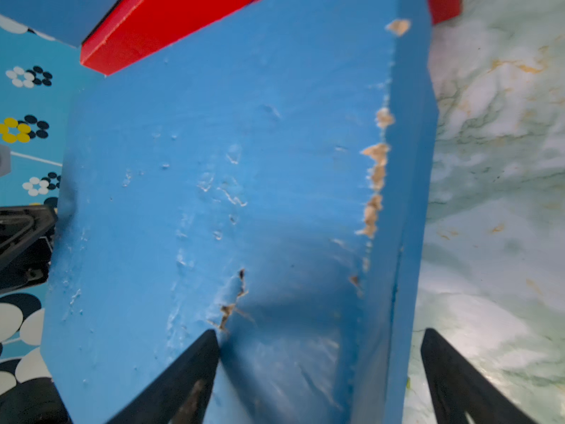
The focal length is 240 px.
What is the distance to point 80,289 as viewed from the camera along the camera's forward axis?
0.214m

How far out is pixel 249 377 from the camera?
9.0 centimetres

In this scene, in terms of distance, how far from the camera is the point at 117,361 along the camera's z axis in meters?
0.161

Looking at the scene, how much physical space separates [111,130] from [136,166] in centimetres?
5.9

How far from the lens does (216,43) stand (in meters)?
0.118

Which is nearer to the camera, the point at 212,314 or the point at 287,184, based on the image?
the point at 287,184

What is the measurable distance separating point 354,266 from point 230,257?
5.4 cm

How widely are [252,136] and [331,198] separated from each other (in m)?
0.044

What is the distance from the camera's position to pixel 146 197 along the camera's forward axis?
15.2cm

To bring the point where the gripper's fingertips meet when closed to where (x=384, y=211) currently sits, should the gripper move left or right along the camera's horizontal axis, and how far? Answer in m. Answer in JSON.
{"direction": "right", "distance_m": 0.017}

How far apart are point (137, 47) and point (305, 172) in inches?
9.52

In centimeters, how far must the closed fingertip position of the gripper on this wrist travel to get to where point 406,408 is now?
12.2

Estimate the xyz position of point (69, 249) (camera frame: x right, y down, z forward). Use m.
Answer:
(-0.191, 0.031, 0.243)

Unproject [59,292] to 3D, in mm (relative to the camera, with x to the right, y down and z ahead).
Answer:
(-207, 70, 254)

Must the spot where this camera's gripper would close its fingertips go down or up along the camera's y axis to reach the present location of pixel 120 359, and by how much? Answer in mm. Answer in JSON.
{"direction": "down", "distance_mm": 34}

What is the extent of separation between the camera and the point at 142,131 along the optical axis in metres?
0.164

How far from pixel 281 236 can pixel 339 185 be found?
0.027 metres

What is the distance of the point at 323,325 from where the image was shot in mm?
73

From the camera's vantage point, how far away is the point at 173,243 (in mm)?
129

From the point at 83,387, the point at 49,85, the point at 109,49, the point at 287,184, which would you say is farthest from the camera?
the point at 49,85

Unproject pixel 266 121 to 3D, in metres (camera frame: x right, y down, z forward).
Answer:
(-0.006, -0.033, 0.092)

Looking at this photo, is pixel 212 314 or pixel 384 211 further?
pixel 212 314

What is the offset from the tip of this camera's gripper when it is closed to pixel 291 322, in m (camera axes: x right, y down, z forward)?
(-0.010, -0.014, -0.015)

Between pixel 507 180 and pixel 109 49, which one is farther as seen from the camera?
pixel 109 49

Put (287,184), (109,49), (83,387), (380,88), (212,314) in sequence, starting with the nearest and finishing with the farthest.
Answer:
1. (380,88)
2. (287,184)
3. (212,314)
4. (83,387)
5. (109,49)

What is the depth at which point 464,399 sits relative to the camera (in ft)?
0.194

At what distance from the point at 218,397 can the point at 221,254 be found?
0.052 m
